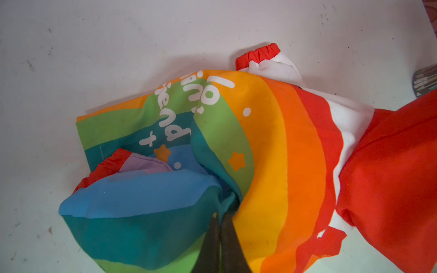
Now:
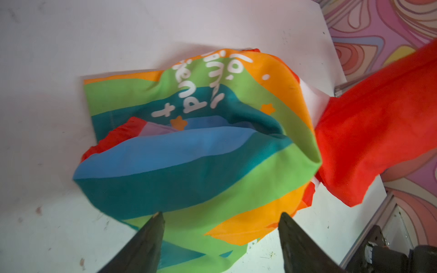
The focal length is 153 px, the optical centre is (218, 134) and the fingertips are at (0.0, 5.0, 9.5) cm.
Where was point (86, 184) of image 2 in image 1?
[67, 221]
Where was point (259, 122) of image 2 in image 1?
[221, 178]
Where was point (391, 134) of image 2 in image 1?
out of view
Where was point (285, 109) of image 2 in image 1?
[251, 168]
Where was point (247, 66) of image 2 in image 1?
[226, 94]
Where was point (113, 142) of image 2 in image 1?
[97, 177]
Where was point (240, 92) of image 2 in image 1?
[208, 132]
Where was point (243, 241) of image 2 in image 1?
out of view
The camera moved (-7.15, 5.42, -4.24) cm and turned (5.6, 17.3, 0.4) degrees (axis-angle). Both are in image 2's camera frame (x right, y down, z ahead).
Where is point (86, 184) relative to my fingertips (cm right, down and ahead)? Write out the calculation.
Same point in image 1: (67, 221)
Lens distortion: small
With the camera's turn undone = (67, 221) rotated by (-5.6, -17.3, -0.4) degrees = (-93, 300)
Disparity in x = -93 - 86 = -179 px
Pixels from centre = -93 - 218 = -311 px
Depth = (focal length × move right - pixels from centre × move ahead) / disparity = (153 × (-7.15) - (-311) × (-4.24)) / (-179) = (-1093.95 - 1318.64) / (-179) = -2412.59 / (-179) = 13.5 cm
Right of the camera ≈ -11.7 cm
Down from the camera ≈ 4.2 cm
From the fingertips = (right, down, depth) - fingertips = (-11.7, 4.2, 13.5) - (0.0, 5.0, 9.5) = (-11.7, -0.8, 4.0) cm
Would closing now pinch that exact spot? no
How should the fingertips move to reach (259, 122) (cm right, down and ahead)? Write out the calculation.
Same point in image 1: (221, 178)
Lens distortion: small
With the camera's turn undone = (221, 178) rotated by (-5.6, -17.3, -0.4) degrees = (173, 197)
Disparity in x = 173 - 259 = -86 px
Pixels from centre = 173 - 218 = -45 px
Depth = (focal length × move right - pixels from centre × move ahead) / disparity = (153 × (-7.15) - (-45) × (-4.24)) / (-86) = (-1093.95 - 190.8) / (-86) = -1284.75 / (-86) = 14.9 cm
Right of the camera = (x - centre x) × depth / focal length = (259 - 218) × 14.9 / 153 = 4.0 cm
Down from the camera = (y - centre y) × depth / focal length = (122 - 134) × 14.9 / 153 = -1.2 cm
From the fingertips = (right, down, depth) - fingertips = (4.0, -1.2, 14.9) - (0.0, 5.0, 9.5) = (4.0, -6.2, 5.4) cm
Would closing now pinch that exact spot? no
